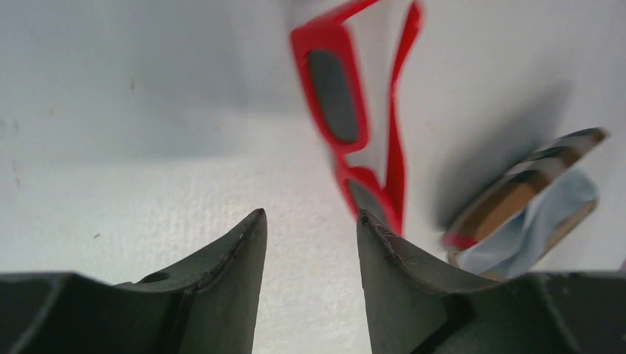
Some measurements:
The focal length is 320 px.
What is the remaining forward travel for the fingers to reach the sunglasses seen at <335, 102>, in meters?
The axial distance from the jaws to the sunglasses seen at <335, 102> is 0.047 m.

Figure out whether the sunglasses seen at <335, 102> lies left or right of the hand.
Measured against the claw, the sunglasses seen at <335, 102> lies right.

